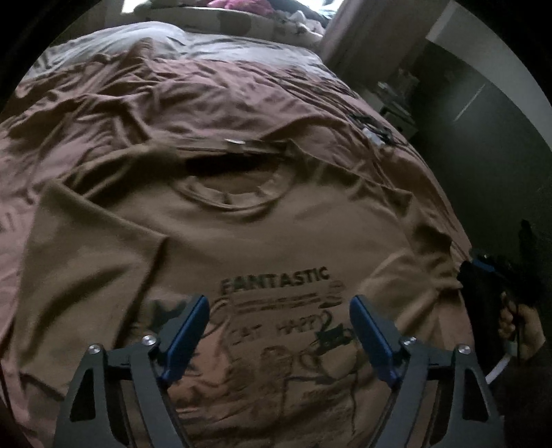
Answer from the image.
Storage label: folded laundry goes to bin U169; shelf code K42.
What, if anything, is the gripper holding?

Nothing

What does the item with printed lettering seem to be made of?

Fabric

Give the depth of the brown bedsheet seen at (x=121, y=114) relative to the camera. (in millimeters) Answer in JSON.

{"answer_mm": 212}

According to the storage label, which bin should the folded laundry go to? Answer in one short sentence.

The folded laundry should go to bin U169.

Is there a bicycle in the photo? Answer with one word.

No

